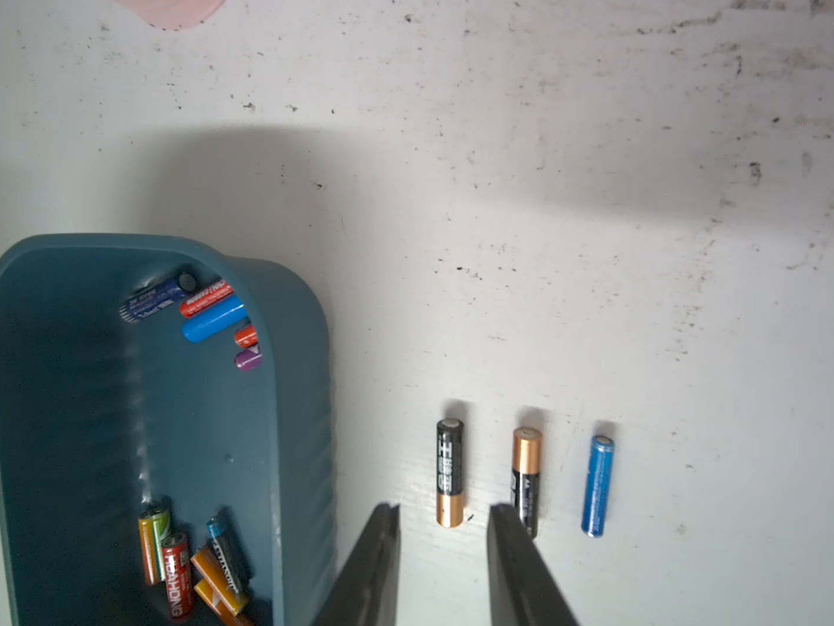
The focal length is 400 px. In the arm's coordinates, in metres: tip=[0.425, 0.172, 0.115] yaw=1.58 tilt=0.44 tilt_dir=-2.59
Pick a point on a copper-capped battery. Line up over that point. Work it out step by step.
Copper-capped battery: at (528, 436)
Spot straight below the gripper: (485, 390)
Offset right in the picture: about 0.022 m
Offset up in the picture: about -0.016 m
Picture right, in the arm's axes = (cos(yaw), sin(yaw)) = (cos(1.58), sin(1.58)) = (-0.009, 1.000)
Picture up, in the arm's axes = (-sin(yaw), cos(yaw)) = (-1.000, -0.009)
Move = offset right * picture right + offset up * picture up = 0.022 * (-0.009, 1.000) + (-0.016) * (-1.000, -0.009) = (0.016, 0.022) m
Target = tip + move = (0.425, 0.172) + (0.016, 0.022) = (0.441, 0.194) m
Length of the move = sqrt(0.016^2 + 0.022^2) = 0.027 m
Lined up before the move (within 0.02 m)? 0.027 >= 0.02, so no
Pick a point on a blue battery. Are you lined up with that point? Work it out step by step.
Blue battery: at (602, 446)
Spot straight below the gripper: (485, 390)
Offset right in the picture: about 0.054 m
Offset up in the picture: about -0.017 m
Picture right, in the arm's axes = (cos(yaw), sin(yaw)) = (cos(1.58), sin(1.58)) = (-0.009, 1.000)
Picture up, in the arm's axes = (-sin(yaw), cos(yaw)) = (-1.000, -0.009)
Move = offset right * picture right + offset up * picture up = 0.054 * (-0.009, 1.000) + (-0.017) * (-1.000, -0.009) = (0.017, 0.054) m
Target = tip + move = (0.425, 0.172) + (0.017, 0.054) = (0.442, 0.226) m
Length of the move = sqrt(0.017^2 + 0.054^2) = 0.057 m
Lined up (within 0.02 m)? 0.057 >= 0.02, so no
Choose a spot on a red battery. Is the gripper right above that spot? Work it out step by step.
Red battery: at (177, 556)
Spot straight below the gripper: (485, 390)
Offset right in the picture: about -0.188 m
Offset up in the picture: about -0.111 m
Picture right, in the arm's axes = (cos(yaw), sin(yaw)) = (cos(1.58), sin(1.58)) = (-0.009, 1.000)
Picture up, in the arm's axes = (-sin(yaw), cos(yaw)) = (-1.000, -0.009)
Move = offset right * picture right + offset up * picture up = -0.188 * (-0.009, 1.000) + (-0.111) * (-1.000, -0.009) = (0.113, -0.187) m
Target = tip + move = (0.425, 0.172) + (0.113, -0.187) = (0.538, -0.015) m
Length of the move = sqrt(0.113^2 + (-0.187)^2) = 0.218 m
Lined up (within 0.02 m)? 0.218 >= 0.02, so no
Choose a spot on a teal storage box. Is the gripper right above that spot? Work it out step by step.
Teal storage box: at (130, 417)
Spot straight below the gripper: (485, 390)
Offset right in the picture: about -0.222 m
Offset up in the picture: about -0.033 m
Picture right, in the arm's axes = (cos(yaw), sin(yaw)) = (cos(1.58), sin(1.58)) = (-0.009, 1.000)
Picture up, in the arm's axes = (-sin(yaw), cos(yaw)) = (-1.000, -0.009)
Move = offset right * picture right + offset up * picture up = -0.222 * (-0.009, 1.000) + (-0.033) * (-1.000, -0.009) = (0.035, -0.222) m
Target = tip + move = (0.425, 0.172) + (0.035, -0.222) = (0.460, -0.050) m
Length of the move = sqrt(0.035^2 + (-0.222)^2) = 0.225 m
Lined up (within 0.02 m)? 0.225 >= 0.02, so no
